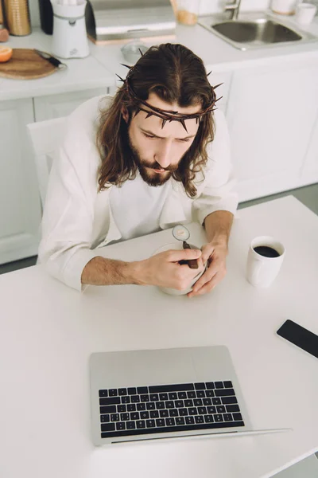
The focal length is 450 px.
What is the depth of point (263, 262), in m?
1.159
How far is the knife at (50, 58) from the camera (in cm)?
187.6
